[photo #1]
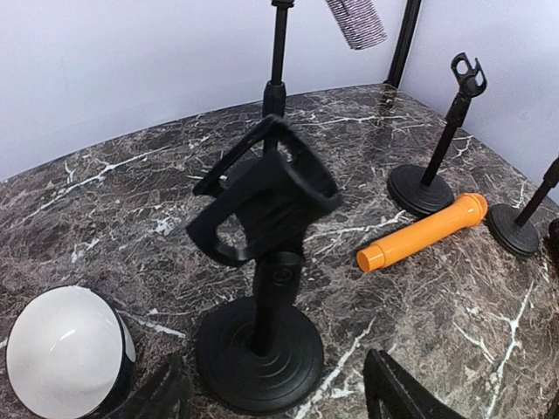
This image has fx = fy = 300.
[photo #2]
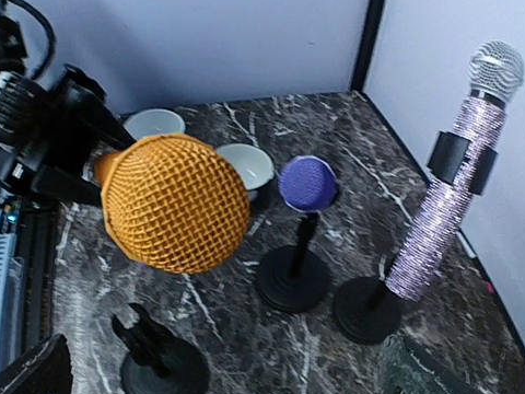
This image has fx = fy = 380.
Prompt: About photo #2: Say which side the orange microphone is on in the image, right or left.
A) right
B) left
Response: B) left

